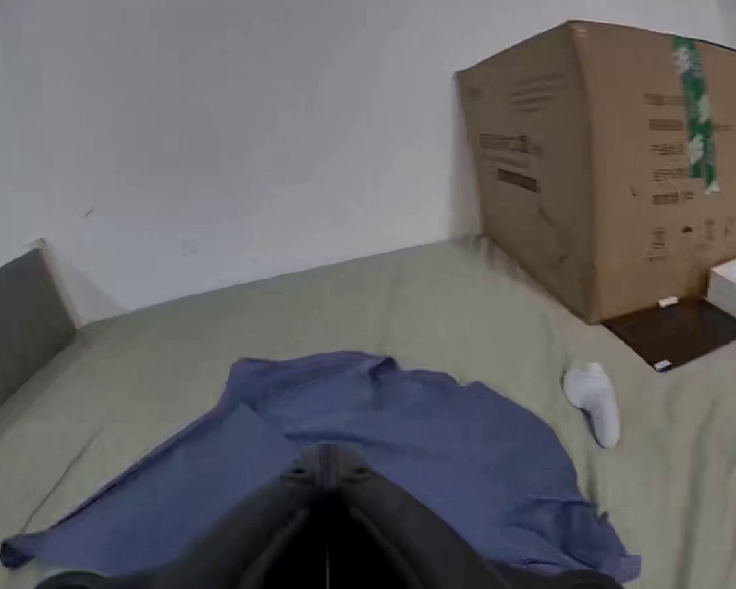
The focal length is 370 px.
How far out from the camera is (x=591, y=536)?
259 millimetres

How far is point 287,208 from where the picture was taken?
106.8cm

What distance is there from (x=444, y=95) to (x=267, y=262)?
744 millimetres

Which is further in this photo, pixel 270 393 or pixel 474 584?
pixel 270 393

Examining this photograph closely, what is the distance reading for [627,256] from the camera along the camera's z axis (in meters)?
0.54

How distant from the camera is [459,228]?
3.722 ft

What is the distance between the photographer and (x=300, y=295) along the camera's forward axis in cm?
94.7

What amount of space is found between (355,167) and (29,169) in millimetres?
1192

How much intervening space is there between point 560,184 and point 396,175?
1.798ft

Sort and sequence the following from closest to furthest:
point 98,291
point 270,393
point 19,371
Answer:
point 270,393
point 19,371
point 98,291

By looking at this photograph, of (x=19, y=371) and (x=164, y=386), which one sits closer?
(x=164, y=386)

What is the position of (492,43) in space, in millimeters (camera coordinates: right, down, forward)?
(391, -742, 904)

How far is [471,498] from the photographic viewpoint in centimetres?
34.6

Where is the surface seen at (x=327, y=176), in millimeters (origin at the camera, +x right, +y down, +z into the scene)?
(-114, -345, 1042)

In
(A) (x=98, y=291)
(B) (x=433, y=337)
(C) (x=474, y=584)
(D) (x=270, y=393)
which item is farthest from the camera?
(A) (x=98, y=291)

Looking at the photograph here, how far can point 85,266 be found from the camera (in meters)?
1.07

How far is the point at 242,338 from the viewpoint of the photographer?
0.78 m

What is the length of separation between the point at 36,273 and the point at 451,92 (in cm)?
150.4

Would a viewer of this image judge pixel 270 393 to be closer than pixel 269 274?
Yes

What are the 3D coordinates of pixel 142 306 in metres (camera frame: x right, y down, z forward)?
(-0.807, 0.043, 1.157)

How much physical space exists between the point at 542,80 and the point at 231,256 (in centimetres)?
97.6

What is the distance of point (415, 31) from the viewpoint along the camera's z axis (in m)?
0.88

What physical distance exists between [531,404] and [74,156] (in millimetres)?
1423
